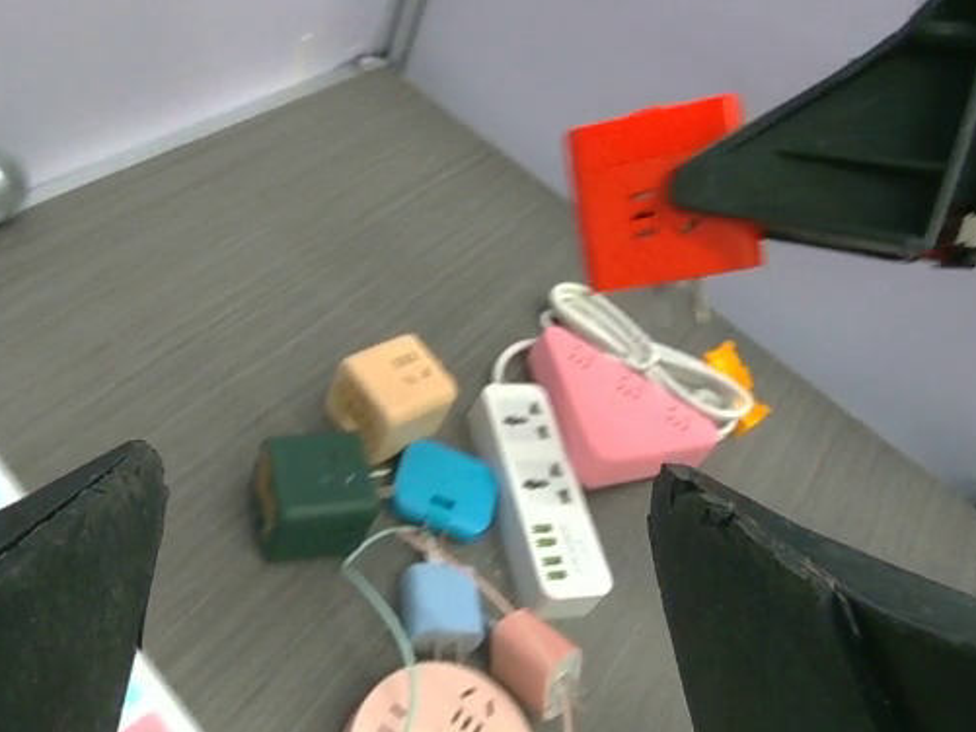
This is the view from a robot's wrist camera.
Numbering the items starting from the image's left edge, which gets number 1, the red cube at (655, 189) or the light blue plug at (443, 608)?
the light blue plug

With a horizontal ruler's zero at the left edge of the photo, which has the smaller reading, the light blue plug at (443, 608) or the red cube at (655, 189)?
the light blue plug

If this image were a map with north pointing up, which of the pink plug at (536, 662) or the red cube at (655, 189) would lie further north?
the red cube

